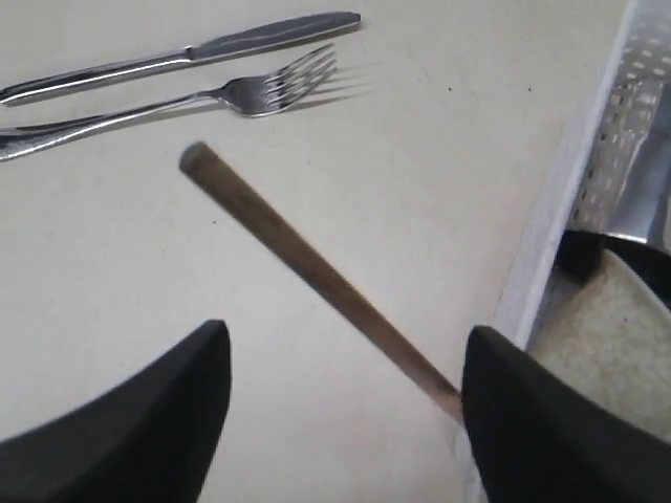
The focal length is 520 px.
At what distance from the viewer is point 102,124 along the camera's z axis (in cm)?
29.2

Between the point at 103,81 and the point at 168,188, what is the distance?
80 mm

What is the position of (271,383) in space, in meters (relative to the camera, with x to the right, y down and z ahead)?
(-0.030, 0.072, 0.245)

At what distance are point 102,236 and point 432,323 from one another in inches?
6.91

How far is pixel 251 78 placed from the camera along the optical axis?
295 mm

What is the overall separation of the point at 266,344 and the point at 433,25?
7.92 inches

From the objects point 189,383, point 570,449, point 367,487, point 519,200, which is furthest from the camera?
point 519,200

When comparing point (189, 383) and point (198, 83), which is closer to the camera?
point (189, 383)

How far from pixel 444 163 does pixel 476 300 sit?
73 millimetres

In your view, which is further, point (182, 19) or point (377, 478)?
point (182, 19)

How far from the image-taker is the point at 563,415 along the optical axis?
0.259ft

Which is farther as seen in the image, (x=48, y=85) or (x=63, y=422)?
(x=48, y=85)

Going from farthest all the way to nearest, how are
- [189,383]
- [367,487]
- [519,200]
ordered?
[519,200] → [367,487] → [189,383]

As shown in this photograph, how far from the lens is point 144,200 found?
27.7cm

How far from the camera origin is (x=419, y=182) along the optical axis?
0.890 ft

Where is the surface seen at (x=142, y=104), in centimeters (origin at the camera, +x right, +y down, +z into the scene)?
(-10.9, -7.2, 29.5)

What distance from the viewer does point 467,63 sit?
29.1cm

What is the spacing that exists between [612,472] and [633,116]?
187 millimetres

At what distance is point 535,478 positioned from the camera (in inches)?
3.22

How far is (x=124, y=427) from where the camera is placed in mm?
71

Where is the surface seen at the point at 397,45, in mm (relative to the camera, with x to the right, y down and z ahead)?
(36, -107, 297)

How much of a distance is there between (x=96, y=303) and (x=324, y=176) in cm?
13.2

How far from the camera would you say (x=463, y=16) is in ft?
0.984
